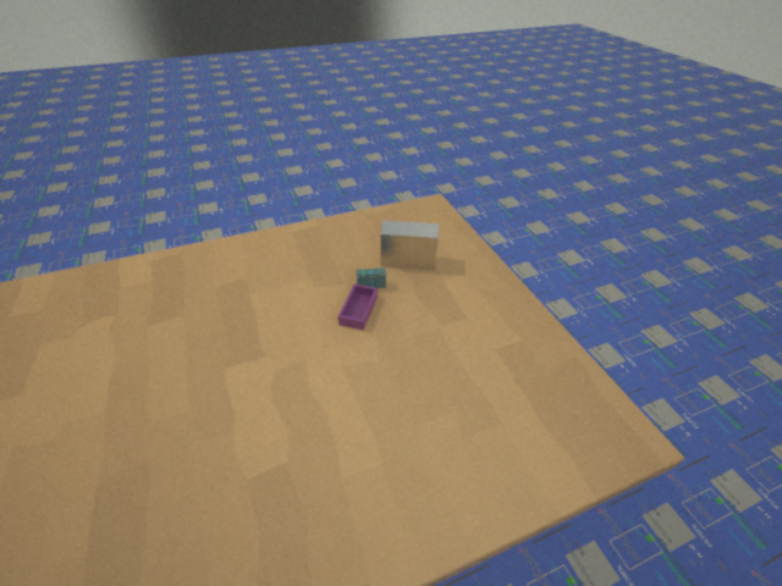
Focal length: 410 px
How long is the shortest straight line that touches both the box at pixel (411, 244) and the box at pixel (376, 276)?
1.7 inches.
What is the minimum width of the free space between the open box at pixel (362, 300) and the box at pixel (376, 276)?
0.3 inches.
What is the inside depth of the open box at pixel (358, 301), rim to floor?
0.7 inches.
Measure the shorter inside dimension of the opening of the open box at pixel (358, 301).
1.4 inches.
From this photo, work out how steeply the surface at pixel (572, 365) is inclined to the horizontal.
0°.
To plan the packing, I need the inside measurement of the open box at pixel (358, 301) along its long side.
3.0 inches.
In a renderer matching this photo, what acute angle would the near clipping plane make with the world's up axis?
44°.
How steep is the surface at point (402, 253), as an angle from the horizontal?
90°.
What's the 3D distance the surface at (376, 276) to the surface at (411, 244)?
3.6 inches.
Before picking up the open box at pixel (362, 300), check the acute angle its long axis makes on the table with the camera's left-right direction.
75°.
